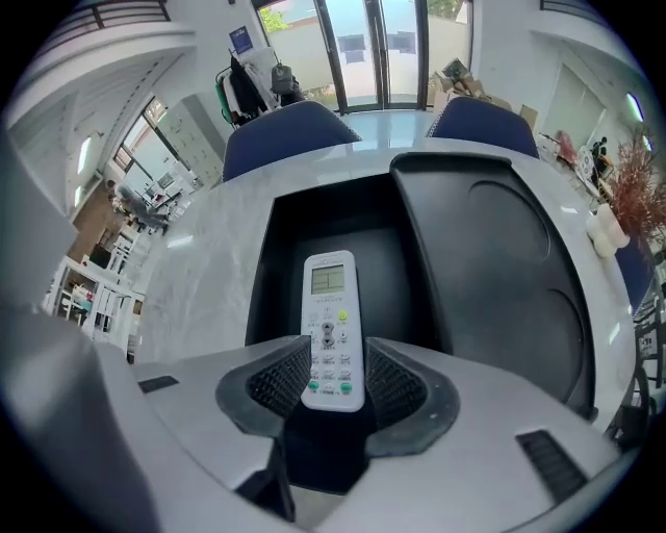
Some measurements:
(1) Please report the distance between the lens and the open black box at pixel (280, 260). I need it in cm. Number only.
Solution: 15.2
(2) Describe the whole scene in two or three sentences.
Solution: A wide-angle view looks over a gripper towards a pale, glossy table, where a white remote sits between the jaws above a black box with its lid beside it. Dark blue chairs stand around the table. Behind them are glass doors, a rack of hanging clothes and a pile of cardboard boxes.
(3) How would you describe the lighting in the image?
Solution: The scene is brightly lit, with daylight coming through the glass doors and some ceiling lights on.
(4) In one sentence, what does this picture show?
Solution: A gripper is holding a white remote control over an open black box on a pale, marble-look table.
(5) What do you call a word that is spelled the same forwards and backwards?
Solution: A palindrome
